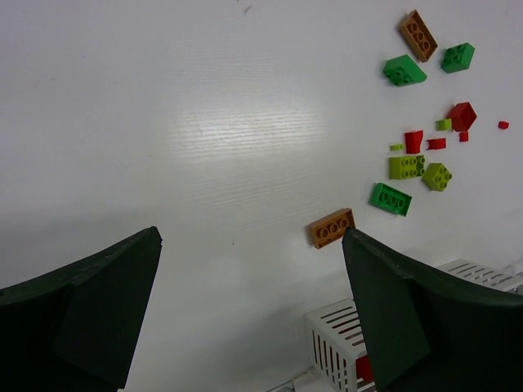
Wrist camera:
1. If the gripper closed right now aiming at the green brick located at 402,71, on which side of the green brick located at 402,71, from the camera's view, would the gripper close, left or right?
left
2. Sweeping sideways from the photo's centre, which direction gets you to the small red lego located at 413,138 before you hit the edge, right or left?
right
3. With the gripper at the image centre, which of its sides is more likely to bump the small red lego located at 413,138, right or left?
right
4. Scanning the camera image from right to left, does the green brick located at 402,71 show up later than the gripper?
no
